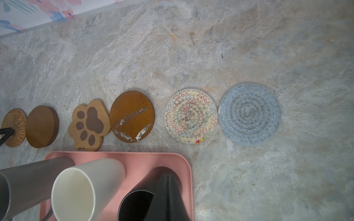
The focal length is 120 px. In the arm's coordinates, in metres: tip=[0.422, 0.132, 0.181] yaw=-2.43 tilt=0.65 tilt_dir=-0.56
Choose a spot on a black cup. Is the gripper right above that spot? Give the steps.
Black cup: pixel (133, 205)
Spot straight below the gripper: (188, 149)
Gap right in the image ≈ -0.086 m
Gap up in the image ≈ -0.079 m
Image right, in the arm's axes = (cos(yaw), sin(yaw)) = (cos(-2.43), sin(-2.43)) = (-0.757, -0.653)
Image up, in the arm's axes = (-sin(yaw), cos(yaw)) = (0.653, -0.757)
Move = gap right · image right + gap up · image up = -0.086 · (-0.757, -0.653) + (-0.079) · (0.653, -0.757) = (0.014, 0.116) m
Target = tip + move = (0.422, 0.132) + (0.014, 0.116) = (0.436, 0.248) m
Length of the move = √(0.014² + 0.116²) = 0.117 m
Lined up (within 0.02 m)? 0.117 ≥ 0.02, so no
